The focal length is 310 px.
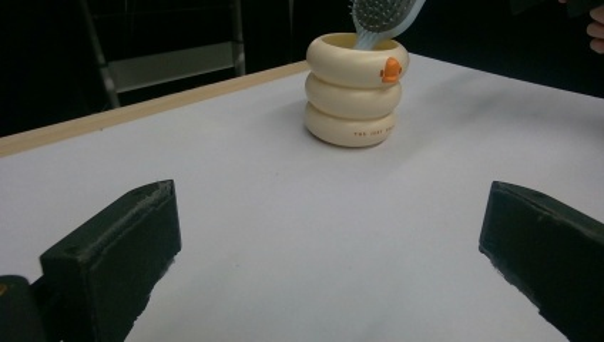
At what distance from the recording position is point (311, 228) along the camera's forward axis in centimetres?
23.7

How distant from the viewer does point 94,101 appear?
53.22 inches

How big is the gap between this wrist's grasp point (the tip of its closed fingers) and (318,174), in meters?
0.181

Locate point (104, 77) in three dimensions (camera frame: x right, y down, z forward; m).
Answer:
(-0.914, -0.432, 1.423)

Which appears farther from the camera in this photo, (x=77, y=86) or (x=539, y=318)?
(x=77, y=86)

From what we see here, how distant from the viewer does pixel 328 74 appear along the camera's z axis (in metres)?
0.291

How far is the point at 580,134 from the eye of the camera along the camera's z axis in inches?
15.24

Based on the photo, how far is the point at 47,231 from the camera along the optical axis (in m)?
0.222

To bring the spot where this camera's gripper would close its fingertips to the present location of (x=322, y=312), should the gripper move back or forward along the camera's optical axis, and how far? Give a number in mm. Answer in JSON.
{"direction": "forward", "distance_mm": 69}

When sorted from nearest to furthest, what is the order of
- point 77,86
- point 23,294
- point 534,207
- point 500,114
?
1. point 23,294
2. point 534,207
3. point 500,114
4. point 77,86

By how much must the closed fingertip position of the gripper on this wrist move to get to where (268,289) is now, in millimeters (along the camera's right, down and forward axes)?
(-30, 67, 79)

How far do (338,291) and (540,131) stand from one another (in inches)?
14.37

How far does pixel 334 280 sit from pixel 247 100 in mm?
298

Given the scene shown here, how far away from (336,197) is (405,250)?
72 millimetres

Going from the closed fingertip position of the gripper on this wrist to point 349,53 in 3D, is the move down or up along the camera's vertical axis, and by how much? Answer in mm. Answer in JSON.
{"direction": "up", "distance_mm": 114}

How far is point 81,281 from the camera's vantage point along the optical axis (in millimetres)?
52

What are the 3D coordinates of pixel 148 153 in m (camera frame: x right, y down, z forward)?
(-0.155, -0.018, 0.312)

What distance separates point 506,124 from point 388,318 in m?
0.343

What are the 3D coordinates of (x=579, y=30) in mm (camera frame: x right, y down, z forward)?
(478, -242, 531)

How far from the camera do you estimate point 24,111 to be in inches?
47.43

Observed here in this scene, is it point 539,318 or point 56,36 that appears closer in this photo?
point 539,318

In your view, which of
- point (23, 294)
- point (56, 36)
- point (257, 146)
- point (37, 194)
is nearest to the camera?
point (23, 294)

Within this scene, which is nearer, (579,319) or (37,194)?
(579,319)

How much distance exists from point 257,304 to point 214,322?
0.026m

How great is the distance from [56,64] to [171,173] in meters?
1.245

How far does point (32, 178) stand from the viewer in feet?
0.883

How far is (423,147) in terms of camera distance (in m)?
0.346
